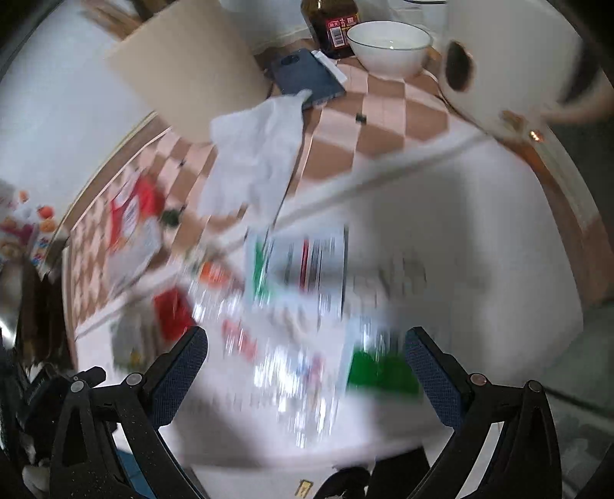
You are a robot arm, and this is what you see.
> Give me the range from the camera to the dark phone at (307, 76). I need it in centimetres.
The dark phone at (307, 76) sits about 25.3 centimetres away.
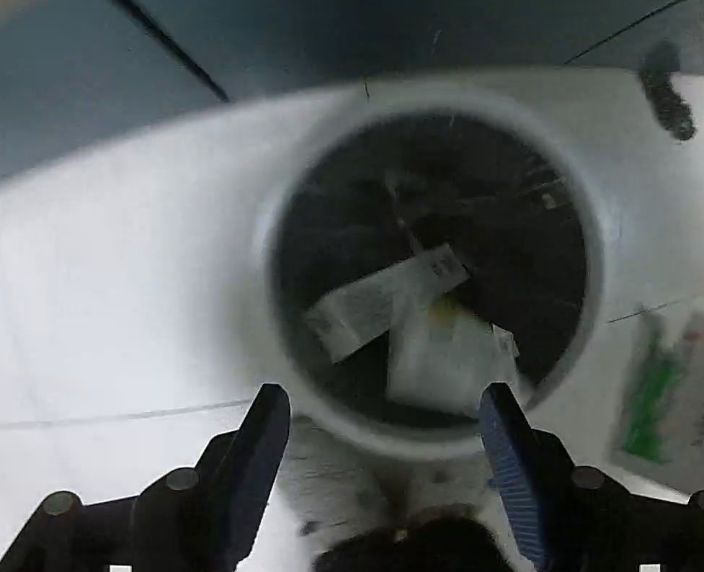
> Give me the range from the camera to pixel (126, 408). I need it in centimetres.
Pixel (126, 408) sits about 61.1 centimetres away.
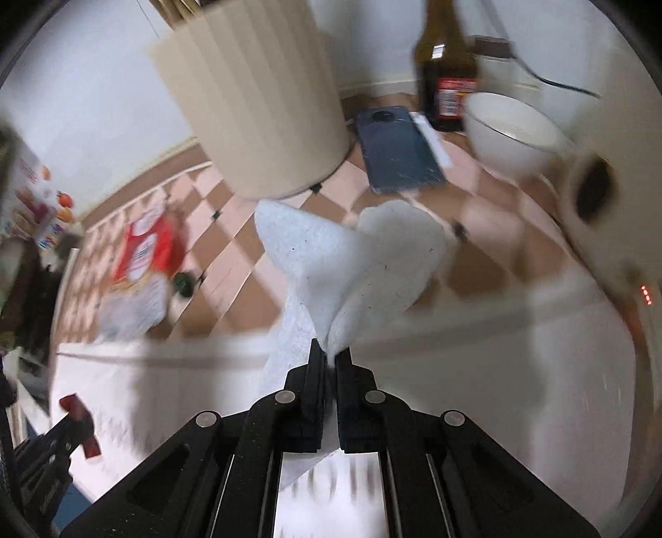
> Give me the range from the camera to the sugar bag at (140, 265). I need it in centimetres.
The sugar bag at (140, 265) sits about 25.8 centimetres away.
